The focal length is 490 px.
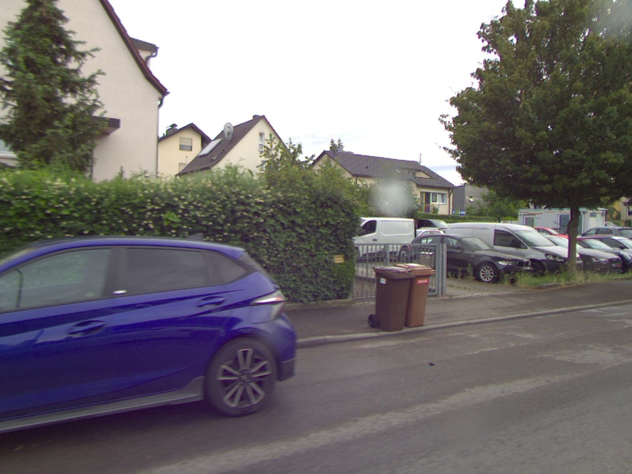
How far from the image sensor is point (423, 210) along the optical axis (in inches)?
1704

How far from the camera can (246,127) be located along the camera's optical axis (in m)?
37.8

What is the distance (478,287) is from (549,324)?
3.71m

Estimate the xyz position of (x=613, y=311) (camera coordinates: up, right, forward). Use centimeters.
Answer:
(-133, 555, 960)

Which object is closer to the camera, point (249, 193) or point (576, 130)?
point (249, 193)

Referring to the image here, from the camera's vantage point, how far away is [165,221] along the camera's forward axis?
7.30 metres

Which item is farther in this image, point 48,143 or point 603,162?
point 603,162

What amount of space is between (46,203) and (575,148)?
11208 mm

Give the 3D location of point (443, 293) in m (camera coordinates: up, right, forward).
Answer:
(-1.14, 2.66, 10.56)

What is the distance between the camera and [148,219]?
7137 mm

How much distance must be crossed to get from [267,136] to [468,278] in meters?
23.0

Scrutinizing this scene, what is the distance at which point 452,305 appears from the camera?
9.41 m

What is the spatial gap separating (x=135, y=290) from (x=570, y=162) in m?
12.0

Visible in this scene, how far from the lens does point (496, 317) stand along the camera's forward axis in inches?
345

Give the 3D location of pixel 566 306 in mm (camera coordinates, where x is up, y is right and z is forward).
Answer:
(-1322, 4938, 10102)

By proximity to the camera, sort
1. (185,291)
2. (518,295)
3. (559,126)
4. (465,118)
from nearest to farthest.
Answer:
1. (185,291)
2. (518,295)
3. (559,126)
4. (465,118)

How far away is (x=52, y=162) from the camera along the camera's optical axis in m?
7.72

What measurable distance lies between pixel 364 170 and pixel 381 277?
42124mm

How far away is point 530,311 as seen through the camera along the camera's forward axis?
9.39 metres

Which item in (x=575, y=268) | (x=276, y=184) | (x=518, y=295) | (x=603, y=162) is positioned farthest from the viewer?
(x=575, y=268)

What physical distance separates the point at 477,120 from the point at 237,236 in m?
9.35

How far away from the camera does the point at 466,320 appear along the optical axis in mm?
8449

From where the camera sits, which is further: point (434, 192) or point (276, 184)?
point (434, 192)
